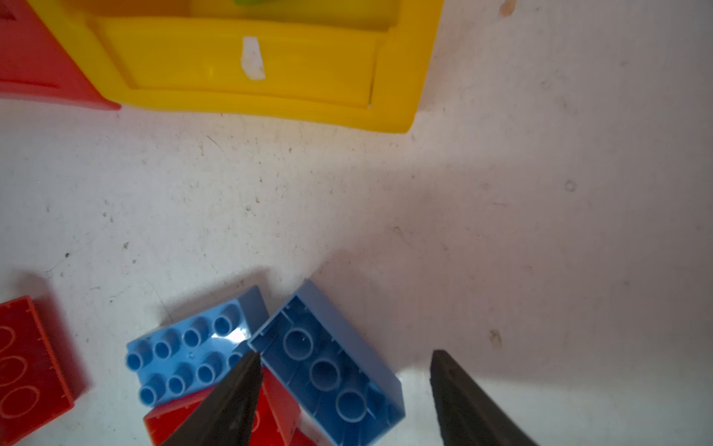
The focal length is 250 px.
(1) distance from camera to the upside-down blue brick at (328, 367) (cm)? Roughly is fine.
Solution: 11 centimeters from the camera.
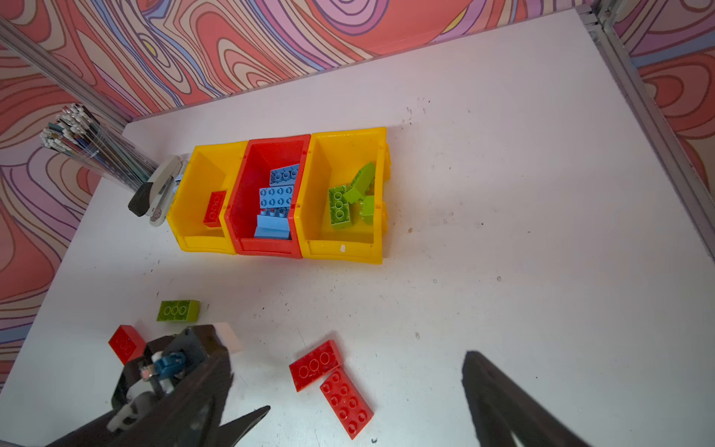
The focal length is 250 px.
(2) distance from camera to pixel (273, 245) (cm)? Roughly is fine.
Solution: 39 centimeters from the camera.
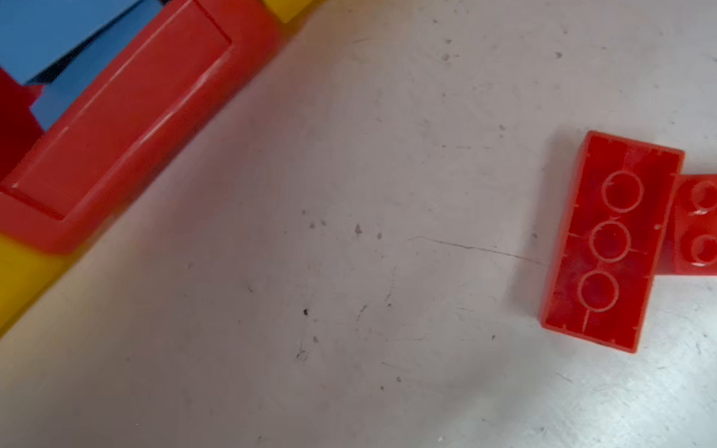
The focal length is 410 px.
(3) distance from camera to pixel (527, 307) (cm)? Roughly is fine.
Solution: 15 centimeters from the camera.
